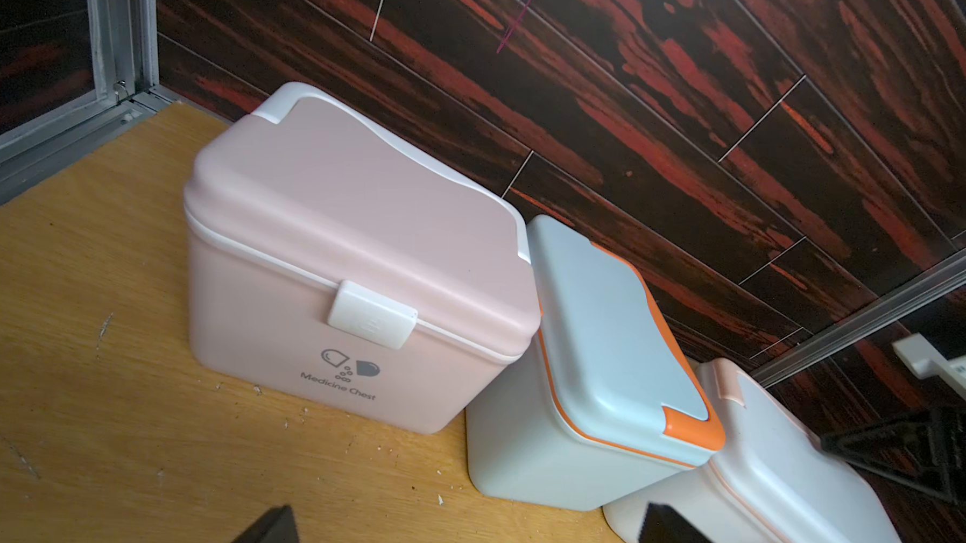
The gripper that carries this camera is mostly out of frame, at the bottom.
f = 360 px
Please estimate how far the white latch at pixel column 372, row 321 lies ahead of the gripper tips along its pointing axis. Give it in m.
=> about 0.125 metres
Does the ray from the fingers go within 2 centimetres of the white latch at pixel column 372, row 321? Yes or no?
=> no
